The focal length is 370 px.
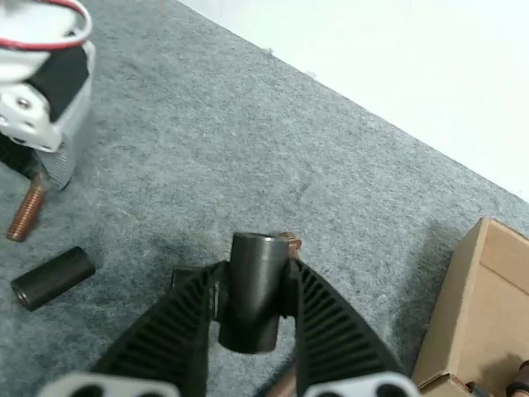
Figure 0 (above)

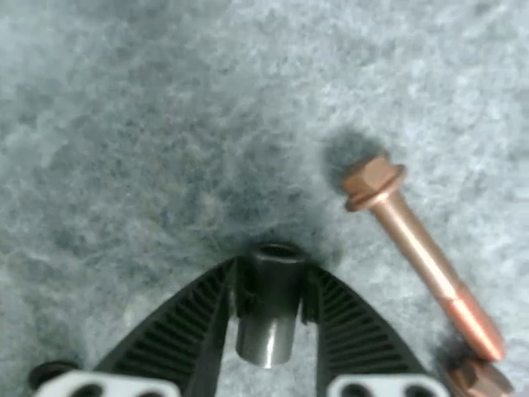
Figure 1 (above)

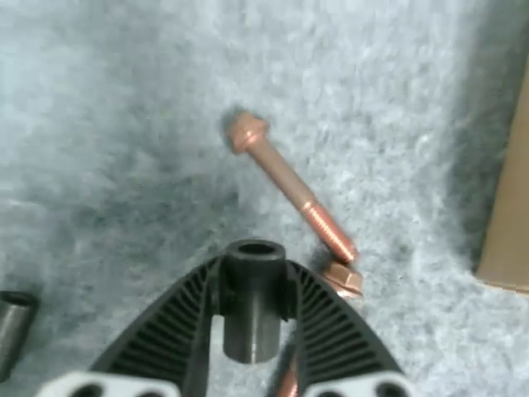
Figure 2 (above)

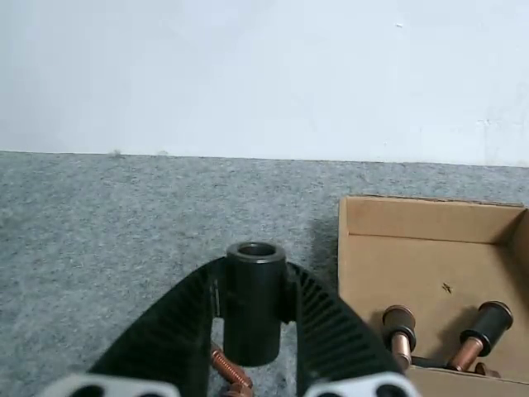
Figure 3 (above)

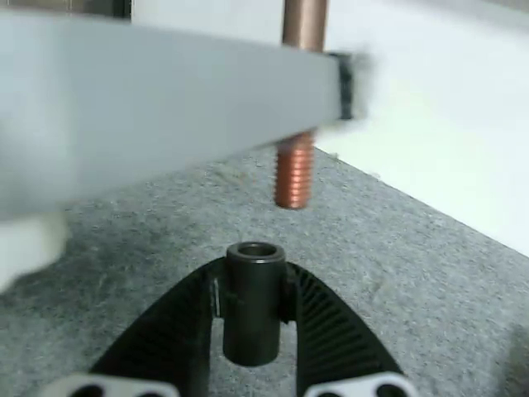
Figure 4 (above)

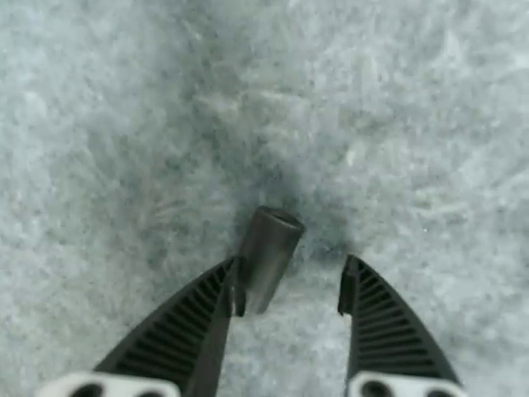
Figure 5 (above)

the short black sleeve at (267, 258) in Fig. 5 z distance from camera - 12.3 cm.
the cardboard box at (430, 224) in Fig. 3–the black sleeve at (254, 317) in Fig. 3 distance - 24.3 cm.
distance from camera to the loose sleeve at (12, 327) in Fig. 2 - 14.8 cm.
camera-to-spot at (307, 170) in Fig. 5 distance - 12.8 cm.
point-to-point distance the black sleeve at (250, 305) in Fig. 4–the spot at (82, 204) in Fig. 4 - 25.3 cm.
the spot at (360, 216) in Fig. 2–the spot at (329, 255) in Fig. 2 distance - 2.2 cm.
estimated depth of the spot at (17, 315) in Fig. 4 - 22.2 cm.
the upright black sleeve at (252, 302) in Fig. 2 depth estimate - 11.6 cm.
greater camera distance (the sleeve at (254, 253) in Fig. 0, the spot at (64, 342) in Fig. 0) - The spot at (64, 342) in Fig. 0.
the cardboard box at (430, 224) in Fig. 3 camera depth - 31.8 cm.
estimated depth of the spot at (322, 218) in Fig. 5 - 12.8 cm.
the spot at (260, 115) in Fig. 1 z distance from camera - 9.9 cm.
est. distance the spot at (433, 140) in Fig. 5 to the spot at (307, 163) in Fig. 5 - 4.1 cm.
